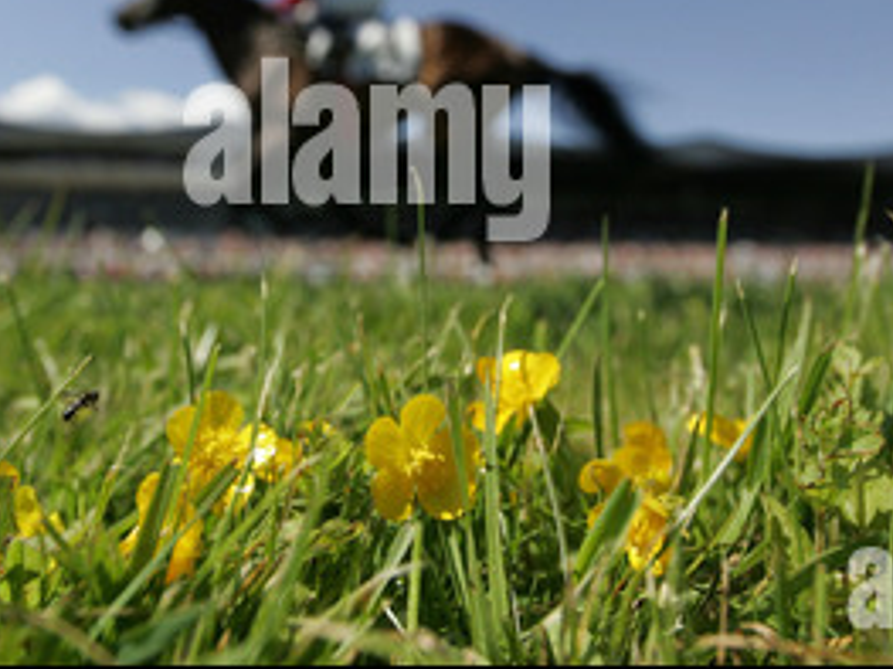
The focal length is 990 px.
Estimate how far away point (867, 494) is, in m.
1.030
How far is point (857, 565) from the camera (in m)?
1.011
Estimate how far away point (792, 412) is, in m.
1.041
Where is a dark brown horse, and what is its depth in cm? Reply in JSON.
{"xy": [436, 73], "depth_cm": 405.2}
